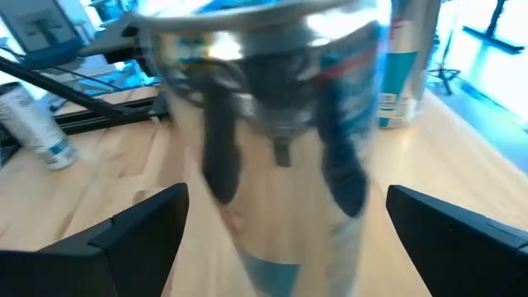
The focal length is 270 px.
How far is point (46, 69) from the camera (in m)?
2.539
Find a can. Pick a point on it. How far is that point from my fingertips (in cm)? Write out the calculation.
Where the fingertips would meet: at (295, 193), depth ≈ 10.9 cm
Can: at (30, 124), depth ≈ 43.7 cm
Ahead = object depth - fingertip depth = 43.7 - 10.9 = 32.8 cm
Right of the fingertips ≈ -40.6 cm
Down from the fingertips ≈ -5.8 cm
Straight-line distance = sqrt(ahead^2 + right^2 + down^2) = sqrt(32.8^2 + (-40.6)^2 + (-5.8)^2) = 52.5 cm
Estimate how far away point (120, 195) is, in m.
0.425
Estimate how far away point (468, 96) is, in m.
1.892
